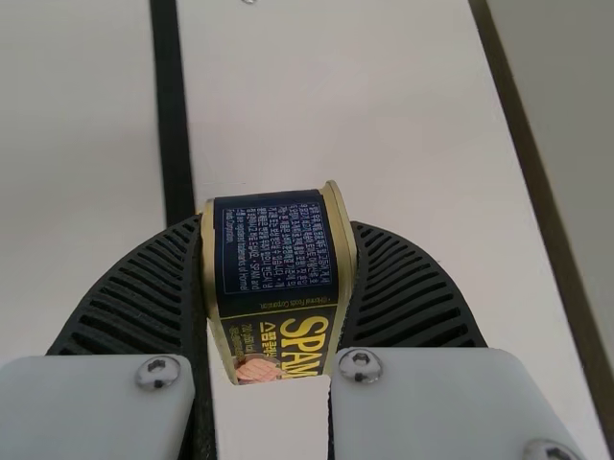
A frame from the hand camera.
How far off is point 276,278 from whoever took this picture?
About 10.8cm from the camera.
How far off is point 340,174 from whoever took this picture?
About 32.3cm from the camera.
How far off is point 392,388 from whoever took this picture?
About 5.9cm from the camera.
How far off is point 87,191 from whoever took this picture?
About 29.4cm from the camera.
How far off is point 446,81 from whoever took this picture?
About 36.0cm from the camera.
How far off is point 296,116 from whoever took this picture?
About 33.1cm from the camera.
